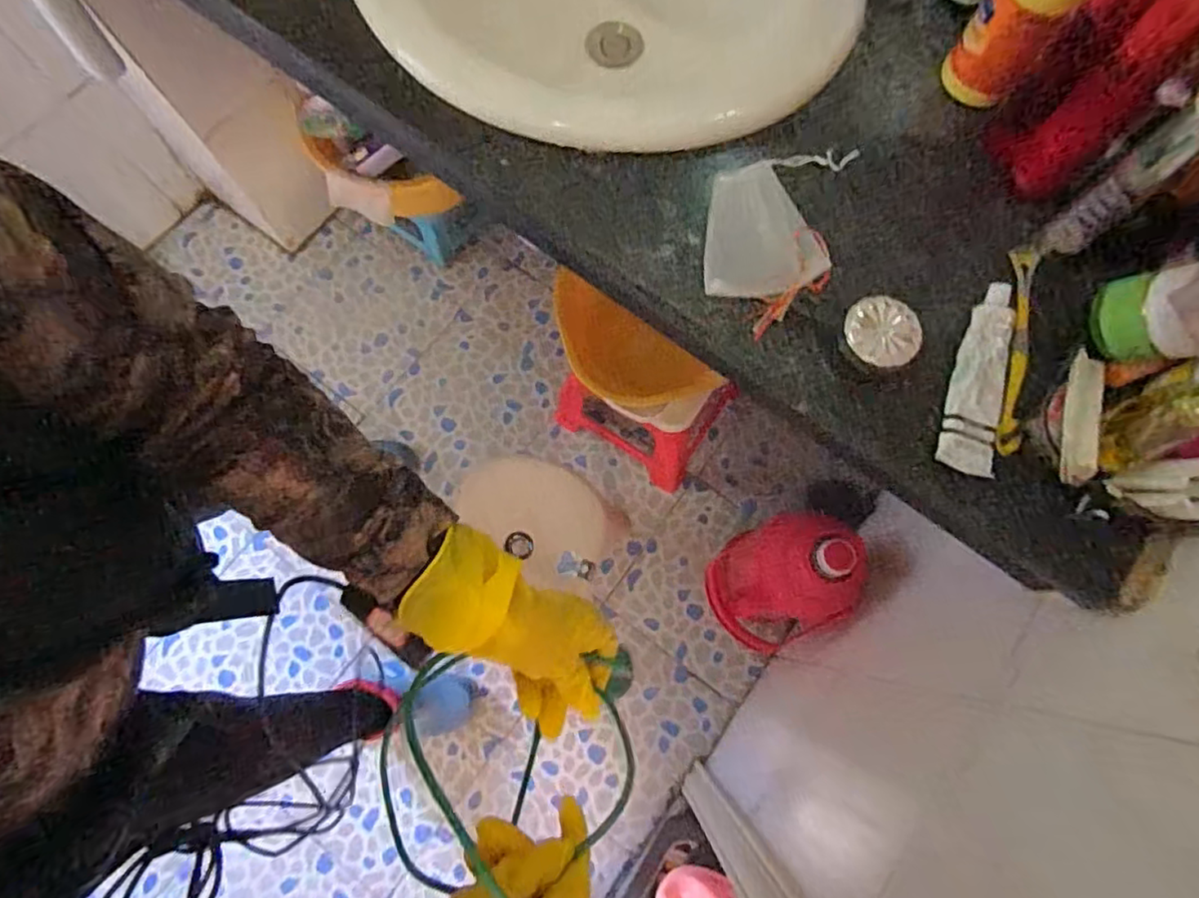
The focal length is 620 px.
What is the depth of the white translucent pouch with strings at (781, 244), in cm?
50.5
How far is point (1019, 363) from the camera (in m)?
0.472
